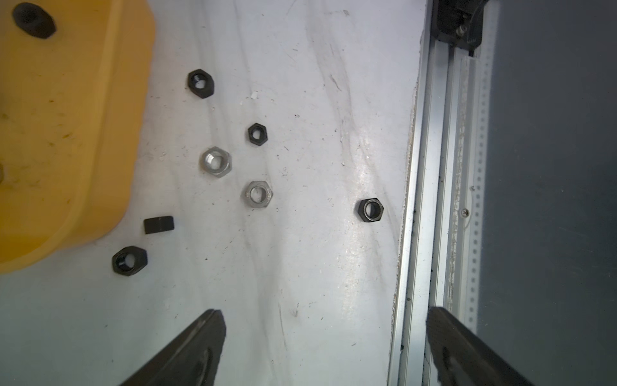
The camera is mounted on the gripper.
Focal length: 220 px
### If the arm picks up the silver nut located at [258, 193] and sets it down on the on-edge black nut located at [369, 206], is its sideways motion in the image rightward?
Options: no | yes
yes

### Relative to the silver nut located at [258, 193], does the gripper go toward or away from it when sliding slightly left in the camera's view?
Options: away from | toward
toward

